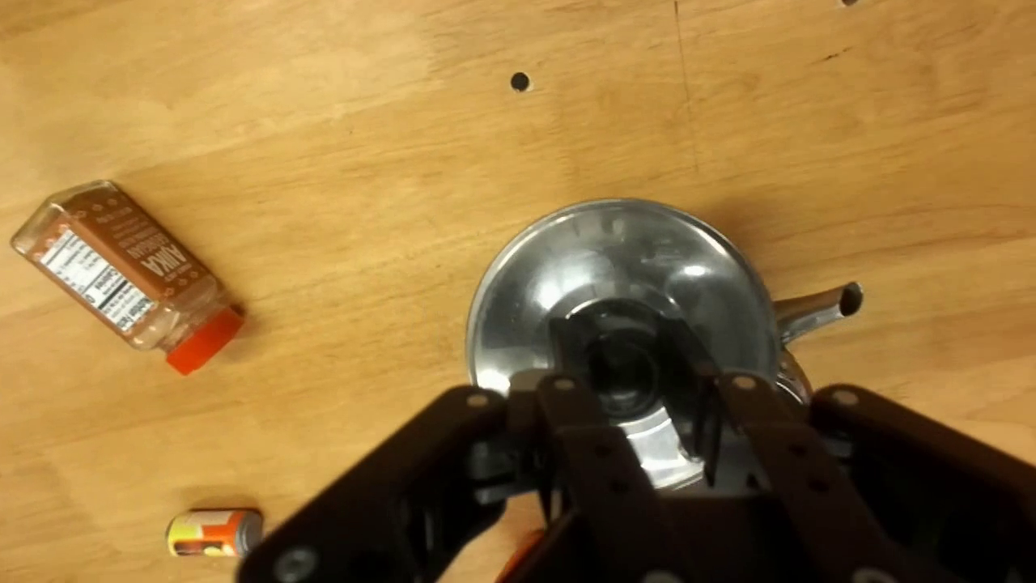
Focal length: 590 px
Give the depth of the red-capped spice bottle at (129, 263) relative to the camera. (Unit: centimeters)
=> 30.1 centimeters or so.
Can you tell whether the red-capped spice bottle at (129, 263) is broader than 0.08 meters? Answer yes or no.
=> no
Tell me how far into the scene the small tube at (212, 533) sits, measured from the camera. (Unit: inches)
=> Approximately 15.6 inches.
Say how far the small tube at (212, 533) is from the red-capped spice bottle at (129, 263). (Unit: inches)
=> Around 7.8 inches.
